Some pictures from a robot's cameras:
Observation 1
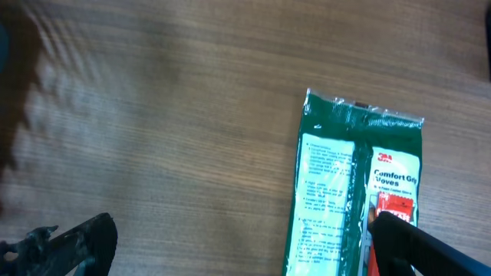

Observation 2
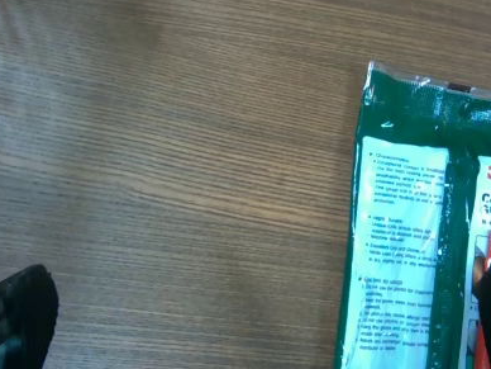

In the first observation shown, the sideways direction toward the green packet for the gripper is right.
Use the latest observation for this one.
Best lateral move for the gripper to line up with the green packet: right.
